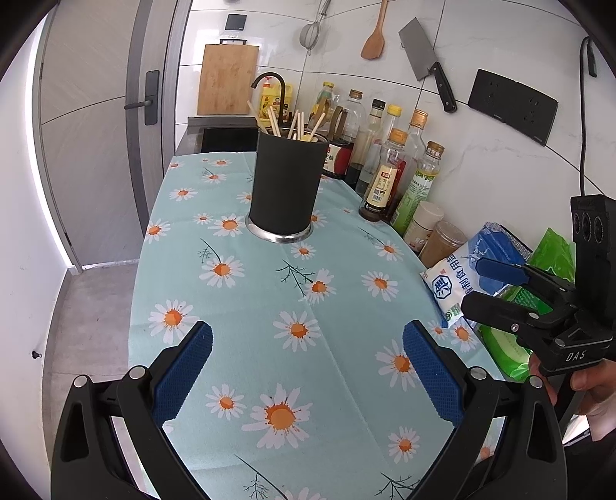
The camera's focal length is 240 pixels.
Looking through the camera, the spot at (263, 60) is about 0.818 meters away.
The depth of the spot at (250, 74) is 0.837 meters.
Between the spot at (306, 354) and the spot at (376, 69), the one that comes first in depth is the spot at (306, 354).
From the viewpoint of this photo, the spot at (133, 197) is 1.037 meters away.
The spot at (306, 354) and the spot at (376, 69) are 0.721 meters apart.
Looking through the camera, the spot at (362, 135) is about 0.526 meters away.
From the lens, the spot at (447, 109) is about 0.345 meters away.
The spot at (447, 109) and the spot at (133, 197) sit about 1.441 meters from each other.
